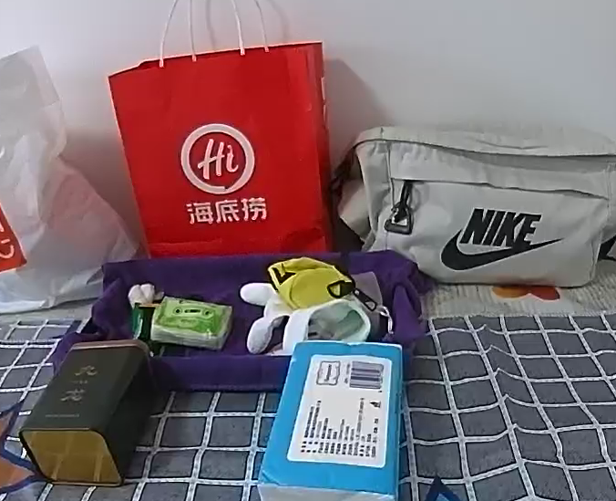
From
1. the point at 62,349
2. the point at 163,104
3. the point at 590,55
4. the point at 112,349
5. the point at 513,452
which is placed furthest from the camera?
the point at 590,55

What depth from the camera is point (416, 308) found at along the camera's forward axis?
1.908 feet

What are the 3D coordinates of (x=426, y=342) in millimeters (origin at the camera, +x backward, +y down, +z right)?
(-548, 89, 119)

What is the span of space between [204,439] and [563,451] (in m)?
0.298

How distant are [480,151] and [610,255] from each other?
32.6cm

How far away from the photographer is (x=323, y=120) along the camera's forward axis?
66.8cm

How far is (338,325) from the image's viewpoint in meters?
0.483

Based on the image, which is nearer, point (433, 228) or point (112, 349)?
point (112, 349)

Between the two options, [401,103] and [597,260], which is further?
[401,103]

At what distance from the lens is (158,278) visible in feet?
2.211

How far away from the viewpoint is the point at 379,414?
0.377 metres

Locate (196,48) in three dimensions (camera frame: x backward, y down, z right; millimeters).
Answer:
(-701, -272, -141)

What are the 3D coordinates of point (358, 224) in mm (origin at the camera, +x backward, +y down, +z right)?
(-679, -32, 61)

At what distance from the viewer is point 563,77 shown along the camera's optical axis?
2.247 ft

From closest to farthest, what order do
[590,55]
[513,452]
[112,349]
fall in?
[513,452], [112,349], [590,55]

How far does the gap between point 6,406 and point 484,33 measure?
71.3 cm

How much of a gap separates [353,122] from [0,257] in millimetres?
474

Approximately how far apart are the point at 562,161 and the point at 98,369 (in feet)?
1.785

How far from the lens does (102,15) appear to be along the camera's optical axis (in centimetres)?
68.1

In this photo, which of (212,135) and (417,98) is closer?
(212,135)

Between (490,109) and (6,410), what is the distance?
2.238 feet

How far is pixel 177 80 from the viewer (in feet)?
1.972

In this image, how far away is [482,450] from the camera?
1.332ft
